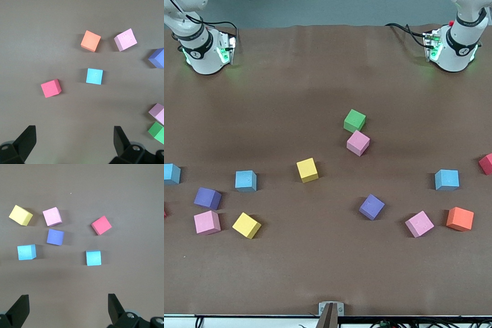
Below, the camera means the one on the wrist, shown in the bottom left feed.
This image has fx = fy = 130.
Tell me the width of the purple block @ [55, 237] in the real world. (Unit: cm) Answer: About 7 cm.
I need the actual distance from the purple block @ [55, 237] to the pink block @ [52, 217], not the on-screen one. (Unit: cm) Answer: roughly 8 cm
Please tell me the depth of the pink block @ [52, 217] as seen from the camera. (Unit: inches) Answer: Approximately 22 in.
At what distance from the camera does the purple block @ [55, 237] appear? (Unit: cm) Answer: Somewhere near 57 cm.
